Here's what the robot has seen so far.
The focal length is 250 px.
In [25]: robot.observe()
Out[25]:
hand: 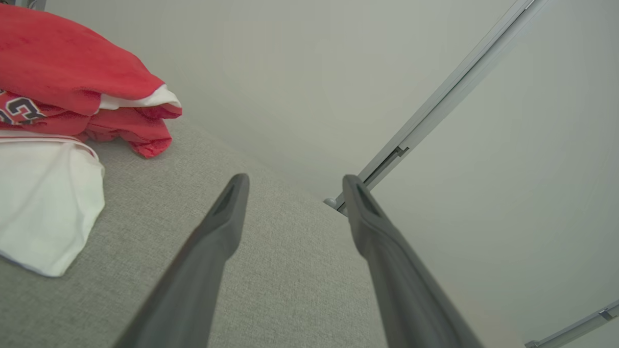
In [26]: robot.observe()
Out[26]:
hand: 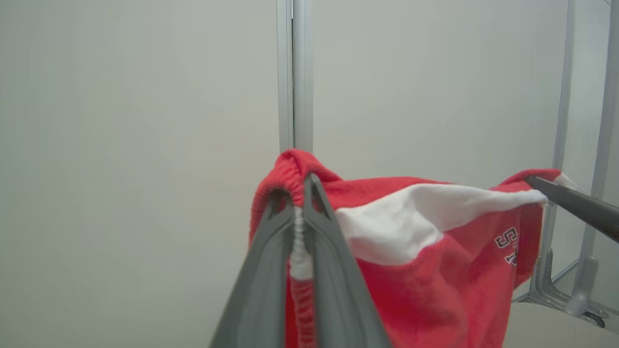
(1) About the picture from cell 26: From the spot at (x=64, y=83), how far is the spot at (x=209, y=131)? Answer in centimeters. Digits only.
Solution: 19.8
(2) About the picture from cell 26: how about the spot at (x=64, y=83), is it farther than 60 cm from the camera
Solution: No
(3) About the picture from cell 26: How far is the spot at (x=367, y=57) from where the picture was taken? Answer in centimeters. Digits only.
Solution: 49.8
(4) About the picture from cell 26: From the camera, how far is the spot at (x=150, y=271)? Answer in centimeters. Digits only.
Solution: 40.1
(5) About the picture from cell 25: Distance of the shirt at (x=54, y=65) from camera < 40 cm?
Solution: Yes
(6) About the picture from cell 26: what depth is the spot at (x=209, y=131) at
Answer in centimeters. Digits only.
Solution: 40.3
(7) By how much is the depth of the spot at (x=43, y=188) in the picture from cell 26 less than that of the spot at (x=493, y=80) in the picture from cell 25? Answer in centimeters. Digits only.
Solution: 28.3
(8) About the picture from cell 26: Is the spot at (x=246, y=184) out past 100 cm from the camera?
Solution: No
